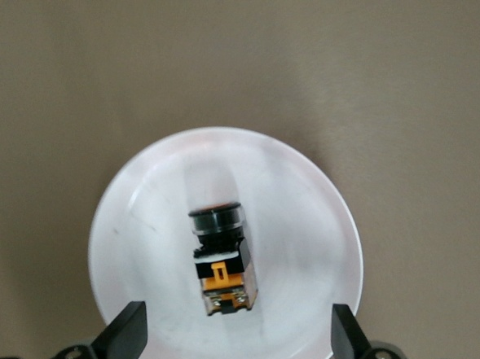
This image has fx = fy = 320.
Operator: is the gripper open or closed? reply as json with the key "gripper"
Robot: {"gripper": "open"}
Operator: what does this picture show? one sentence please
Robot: a small black and orange push-button switch lies on a white plate on a brownish surface, with two dark gripper fingers at the bottom edge.
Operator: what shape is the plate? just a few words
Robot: round, like a circle
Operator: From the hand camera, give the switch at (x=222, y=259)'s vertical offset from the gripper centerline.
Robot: Up: 0.8 in
